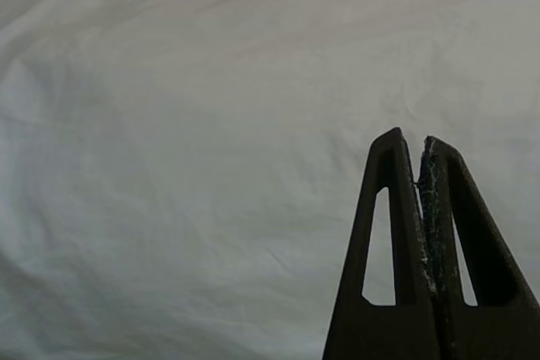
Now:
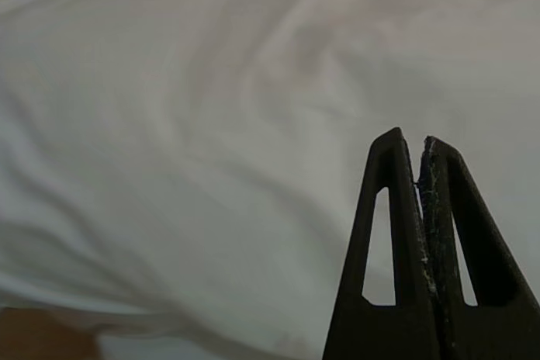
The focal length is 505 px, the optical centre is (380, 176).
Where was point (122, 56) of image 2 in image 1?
out of view
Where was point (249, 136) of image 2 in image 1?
out of view
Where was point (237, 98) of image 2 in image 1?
out of view
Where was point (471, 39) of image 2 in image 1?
[158, 45]
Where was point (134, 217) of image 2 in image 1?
out of view
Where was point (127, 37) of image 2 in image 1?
out of view
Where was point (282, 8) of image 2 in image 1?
[14, 16]
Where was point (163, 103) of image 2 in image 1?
out of view
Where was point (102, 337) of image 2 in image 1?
out of view
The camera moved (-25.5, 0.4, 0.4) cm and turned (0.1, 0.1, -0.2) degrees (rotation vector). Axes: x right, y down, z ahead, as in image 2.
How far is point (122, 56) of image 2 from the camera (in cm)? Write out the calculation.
Match in image 1: out of view, so can't triangulate
Depth ≈ 41.8 cm
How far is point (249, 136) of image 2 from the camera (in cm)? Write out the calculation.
Match in image 1: out of view, so can't triangulate
Depth ≈ 37.5 cm
